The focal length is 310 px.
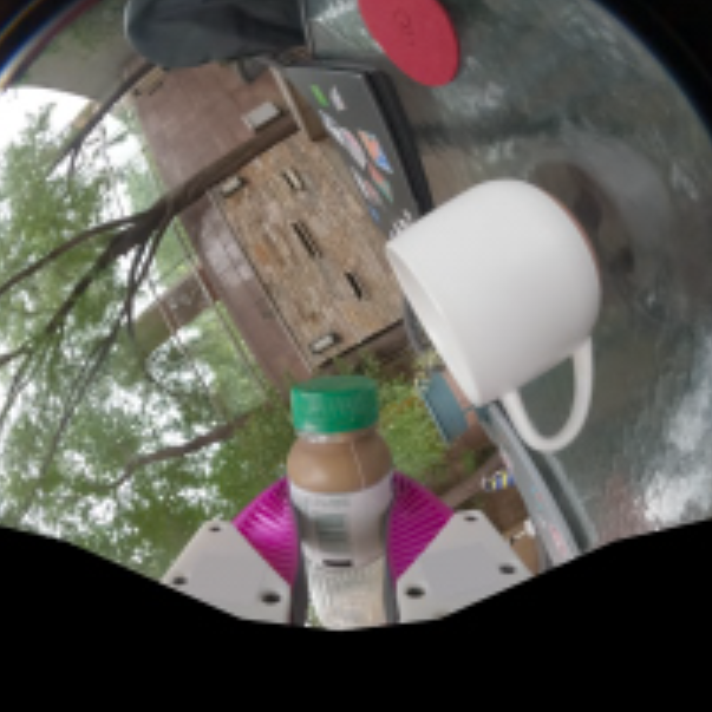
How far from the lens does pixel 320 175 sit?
3.16 metres

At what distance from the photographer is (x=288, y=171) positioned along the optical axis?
123.98 inches

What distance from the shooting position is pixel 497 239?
12.8 cm

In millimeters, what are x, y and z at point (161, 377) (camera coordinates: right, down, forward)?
(-2563, 295, 3511)

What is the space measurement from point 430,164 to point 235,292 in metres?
3.67

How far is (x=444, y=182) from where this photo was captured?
9.28 inches

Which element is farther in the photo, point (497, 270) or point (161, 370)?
point (161, 370)

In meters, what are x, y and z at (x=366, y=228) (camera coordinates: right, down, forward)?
(0.133, -1.448, 3.323)

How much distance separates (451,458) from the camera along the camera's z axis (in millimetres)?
3287

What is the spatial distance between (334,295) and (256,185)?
1675mm

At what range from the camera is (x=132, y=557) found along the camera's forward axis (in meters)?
3.16

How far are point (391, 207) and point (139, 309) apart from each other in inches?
166.71

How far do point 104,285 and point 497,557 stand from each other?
186.63 inches

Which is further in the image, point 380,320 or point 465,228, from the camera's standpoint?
point 380,320

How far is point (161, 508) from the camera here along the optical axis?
10.932 feet

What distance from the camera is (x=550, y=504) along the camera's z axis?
0.31m

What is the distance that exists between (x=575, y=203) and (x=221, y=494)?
4.18 meters

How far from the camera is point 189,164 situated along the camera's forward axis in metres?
3.10

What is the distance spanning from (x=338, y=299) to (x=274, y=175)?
1.72 m

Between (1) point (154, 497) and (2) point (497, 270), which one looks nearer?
(2) point (497, 270)

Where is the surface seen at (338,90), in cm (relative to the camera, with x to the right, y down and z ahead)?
(-1.4, -28.7, 24.0)
